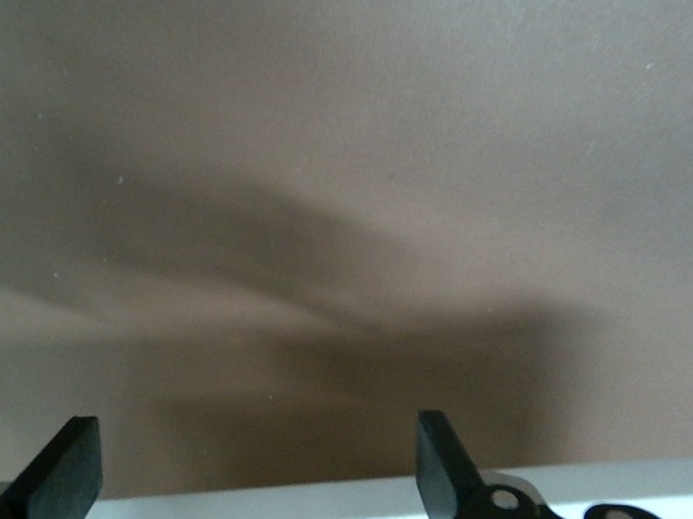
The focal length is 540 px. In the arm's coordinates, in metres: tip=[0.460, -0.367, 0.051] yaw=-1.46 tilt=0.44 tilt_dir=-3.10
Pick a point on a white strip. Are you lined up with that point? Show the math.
White strip: pixel (264, 507)
Going straight down, the gripper lands at: (272, 309)
Offset right in the image ≈ 0.002 m
Offset up in the image ≈ -0.016 m
Image right, in the arm's axes = (cos(yaw), sin(yaw)) = (cos(-1.46), sin(-1.46)) = (0.111, -0.994)
Image up, in the arm's axes = (-sin(yaw), cos(yaw)) = (0.994, 0.111)
Move = offset right × image right + offset up × image up = 0.002 × (0.111, -0.994) + (-0.016) × (0.994, 0.111) = (-0.016, -0.004) m
Goal = tip + move = (0.460, -0.367) + (-0.016, -0.004) = (0.444, -0.371) m
Distance to move = √((-0.016)² + (-0.004)²) = 0.016 m
Lined up (within 0.02 m)? 0.016 < 0.02, so yes
